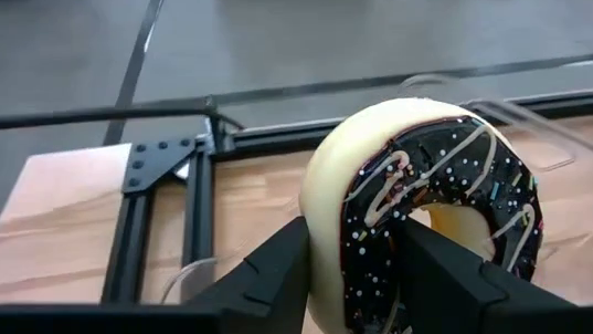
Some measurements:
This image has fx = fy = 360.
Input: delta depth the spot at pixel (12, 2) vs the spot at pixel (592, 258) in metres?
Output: 2.25 meters
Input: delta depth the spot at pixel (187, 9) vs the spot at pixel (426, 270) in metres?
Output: 2.30 meters
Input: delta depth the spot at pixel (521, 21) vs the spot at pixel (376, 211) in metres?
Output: 2.08 meters
